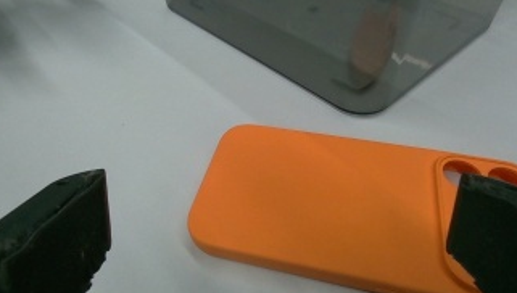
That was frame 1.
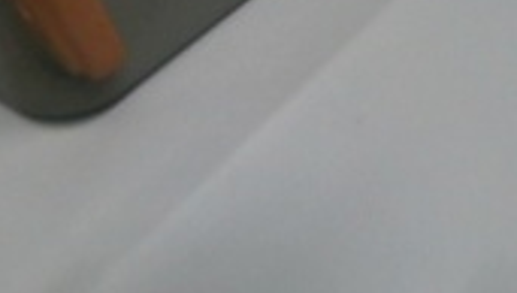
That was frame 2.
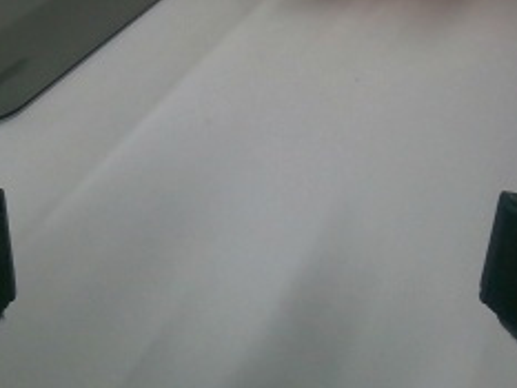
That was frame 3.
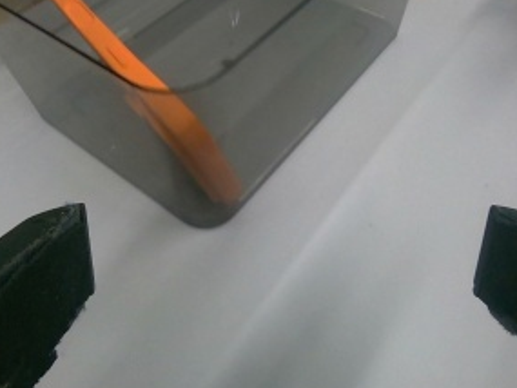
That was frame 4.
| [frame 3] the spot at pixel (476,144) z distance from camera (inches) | 8.4 |
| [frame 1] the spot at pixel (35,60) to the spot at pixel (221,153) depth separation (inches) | 3.6 |
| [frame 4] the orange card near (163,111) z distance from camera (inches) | 5.5 |
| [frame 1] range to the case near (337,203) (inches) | 6.1 |
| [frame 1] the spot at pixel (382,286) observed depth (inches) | 5.2 |
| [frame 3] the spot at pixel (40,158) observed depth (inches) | 6.8 |
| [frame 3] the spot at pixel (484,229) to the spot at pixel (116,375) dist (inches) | 5.5 |
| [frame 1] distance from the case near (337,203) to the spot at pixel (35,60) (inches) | 10.1 |
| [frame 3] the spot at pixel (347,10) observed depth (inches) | 9.9 |
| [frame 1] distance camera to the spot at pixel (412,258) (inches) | 5.4 |
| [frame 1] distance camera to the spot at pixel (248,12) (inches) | 11.7 |
